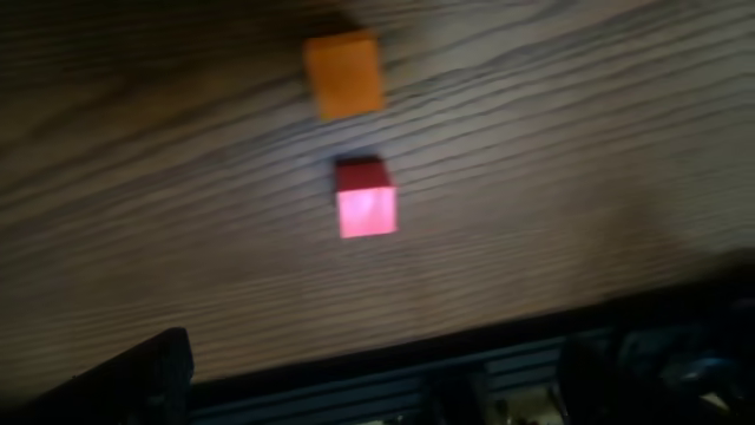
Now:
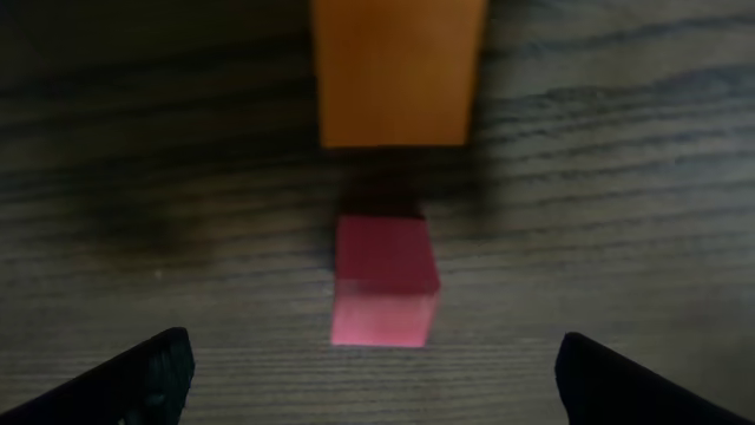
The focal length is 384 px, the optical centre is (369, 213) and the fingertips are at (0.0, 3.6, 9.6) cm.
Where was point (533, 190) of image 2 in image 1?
[441, 133]
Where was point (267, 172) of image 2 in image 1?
[291, 147]
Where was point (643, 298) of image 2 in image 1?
[537, 192]
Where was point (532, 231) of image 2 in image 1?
[450, 158]
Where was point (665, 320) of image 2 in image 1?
[559, 207]
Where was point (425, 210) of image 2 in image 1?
[383, 156]
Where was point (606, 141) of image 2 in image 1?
[474, 97]
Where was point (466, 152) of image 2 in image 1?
[395, 117]
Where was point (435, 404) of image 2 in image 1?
[427, 301]
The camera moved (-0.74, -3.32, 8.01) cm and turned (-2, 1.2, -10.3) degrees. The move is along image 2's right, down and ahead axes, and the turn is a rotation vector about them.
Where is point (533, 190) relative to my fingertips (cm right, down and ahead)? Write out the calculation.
Match in image 1: (441, 133)
Lens distortion: small
Without the rotation = (441, 133) rotated by (2, -1.2, 10.3) degrees = (448, 133)
Disparity in x = 448 − 533 = -85 px
Pixels from centre = 448 − 369 = 79 px
Depth = (focal length × move right − pixels from centre × move ahead) ÷ disparity = (384 × (-0.74) − 79 × 8.01) ÷ (-85) = (-284.16 − 632.79) ÷ (-85) = -916.95 ÷ (-85) = 10.8 cm
Right of the camera = (x − centre x) × depth ÷ focal length = (533 − 369) × 10.8 ÷ 384 = 4.6 cm
Down from the camera = (y − centre y) × depth ÷ focal length = (190 − 213) × 10.8 ÷ 384 = -0.6 cm
Offset = (right, down, depth) − fingertips = (4.6, -0.6, 10.8) − (0.0, 3.6, 9.6) = (4.6, -4.2, 1.2) cm
Is that point where the fingertips would close? no
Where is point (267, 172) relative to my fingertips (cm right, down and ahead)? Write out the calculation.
Match in image 1: (291, 147)
Lens distortion: small
Without the rotation = (291, 147) rotated by (2, -1.2, 10.3) degrees = (296, 119)
Disparity in y = 119 − 172 = -53 px
Pixels from centre = 119 − 213 = -94 px
Depth = (focal length × move down − pixels from centre × move ahead) ÷ disparity = (384 × (-3.32) − (-94) × 8.01) ÷ (-53) = (-1274.88 − (-752.94)) ÷ (-53) = -521.94 ÷ (-53) = 9.8 cm
Right of the camera = (x − centre x) × depth ÷ focal length = (267 − 369) × 9.8 ÷ 384 = -2.6 cm
Down from the camera = (y − centre y) × depth ÷ focal length = (172 − 213) × 9.8 ÷ 384 = -1.0 cm
Offset = (right, down, depth) − fingertips = (-2.6, -1.0, 9.8) − (0.0, 3.6, 9.6) = (-2.6, -4.6, 0.2) cm
Is that point where the fingertips would close? no
